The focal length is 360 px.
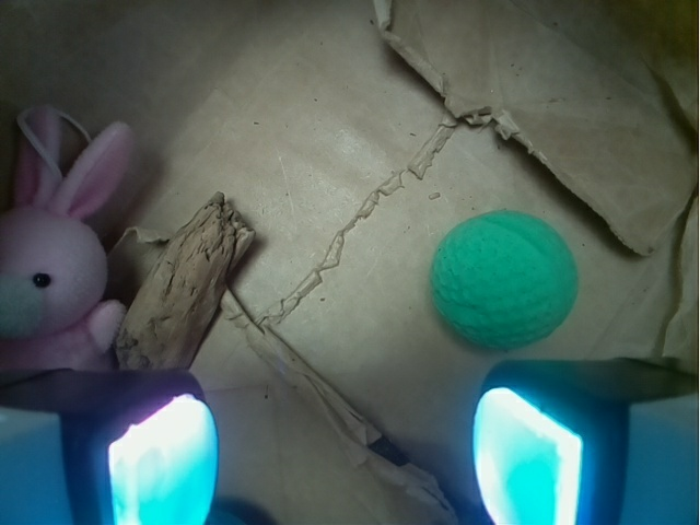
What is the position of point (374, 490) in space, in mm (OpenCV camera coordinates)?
(13, 70, 110)

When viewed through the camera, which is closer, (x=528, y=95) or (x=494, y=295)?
(x=494, y=295)

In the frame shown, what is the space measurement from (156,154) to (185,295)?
5.8 cm

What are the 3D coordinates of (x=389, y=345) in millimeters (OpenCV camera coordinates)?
(20, 27, 123)

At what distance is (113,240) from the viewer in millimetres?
127

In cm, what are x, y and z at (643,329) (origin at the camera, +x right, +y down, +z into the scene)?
(10.9, 2.2, 11.7)

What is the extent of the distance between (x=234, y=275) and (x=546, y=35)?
5.83 inches

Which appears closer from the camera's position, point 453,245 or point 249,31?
point 453,245

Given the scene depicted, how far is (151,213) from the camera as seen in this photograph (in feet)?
0.43

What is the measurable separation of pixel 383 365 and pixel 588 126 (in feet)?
0.37

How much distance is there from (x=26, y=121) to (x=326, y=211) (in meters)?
0.10

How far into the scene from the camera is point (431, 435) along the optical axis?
0.12 meters

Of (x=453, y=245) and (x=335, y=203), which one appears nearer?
(x=453, y=245)

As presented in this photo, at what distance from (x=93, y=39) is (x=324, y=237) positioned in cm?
9.8

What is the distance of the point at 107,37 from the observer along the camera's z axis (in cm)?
10.8

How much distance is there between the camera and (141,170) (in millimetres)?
131

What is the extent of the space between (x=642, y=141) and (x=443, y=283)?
0.319ft

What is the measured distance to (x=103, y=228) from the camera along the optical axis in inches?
4.76

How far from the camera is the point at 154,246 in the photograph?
124 millimetres

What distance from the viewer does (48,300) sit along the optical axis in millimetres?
93

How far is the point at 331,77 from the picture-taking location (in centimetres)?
13.3
